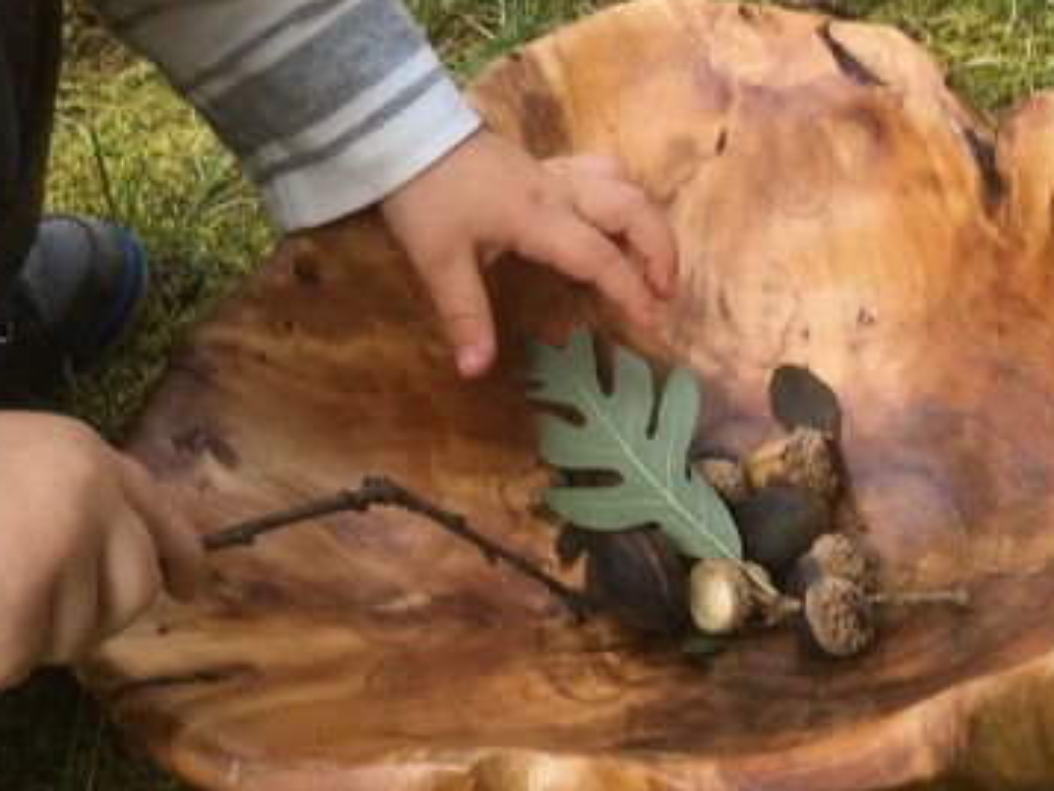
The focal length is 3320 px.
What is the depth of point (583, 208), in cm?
104.5
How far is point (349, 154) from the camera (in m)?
1.055
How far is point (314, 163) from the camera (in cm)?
106.5
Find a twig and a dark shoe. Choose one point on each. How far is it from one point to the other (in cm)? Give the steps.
Twig: pixel (414, 506), depth ~ 95.3 cm
Dark shoe: pixel (60, 311), depth ~ 124.5 cm
Offset in the image plane ~ 15.4 cm
Depth offset = 124.5 - 95.3 = 29.2 cm
Straight-line distance = sqrt(offset in the image plane**2 + depth offset**2) = sqrt(15.4**2 + 29.2**2) = 33.0 cm
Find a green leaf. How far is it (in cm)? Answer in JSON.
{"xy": [627, 450], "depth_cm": 101.1}
